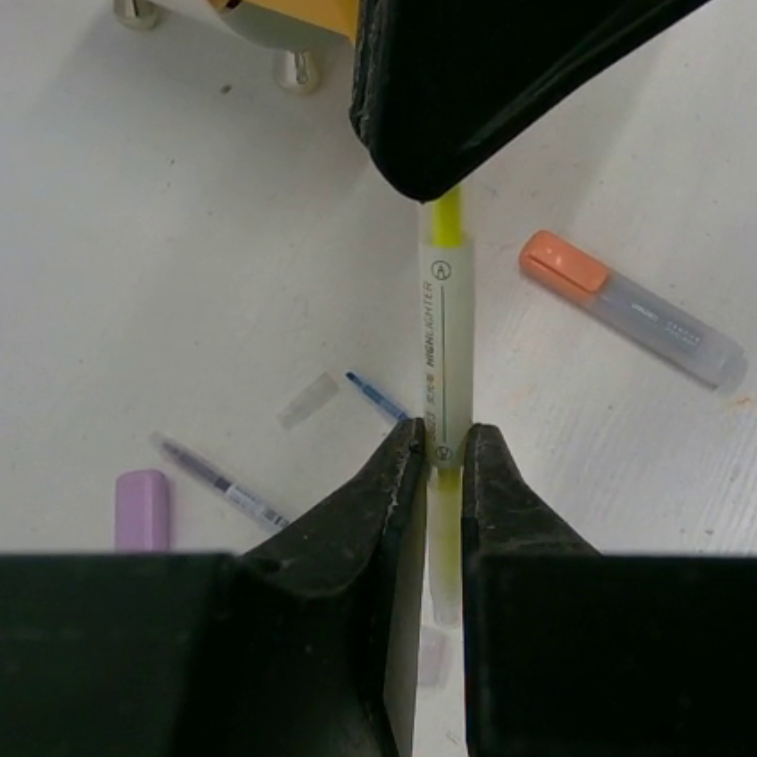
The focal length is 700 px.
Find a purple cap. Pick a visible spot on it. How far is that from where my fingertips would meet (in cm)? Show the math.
Where the fingertips would meet: pixel (450, 441), depth ≈ 14.9 cm
Purple cap: pixel (141, 490), depth ≈ 33.3 cm
Ahead = object depth − fingertip depth = 33.3 − 14.9 = 18.4 cm
Right of the fingertips ≈ -15.4 cm
Down from the fingertips ≈ 4.4 cm
Total distance = √(ahead² + right² + down²) = √(18.4² + (-15.4)² + 4.4²) = 24.4 cm
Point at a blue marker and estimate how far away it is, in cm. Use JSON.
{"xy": [356, 381], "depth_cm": 35.1}
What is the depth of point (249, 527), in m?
0.338
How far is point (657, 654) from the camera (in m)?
0.031
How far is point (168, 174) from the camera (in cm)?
40.7
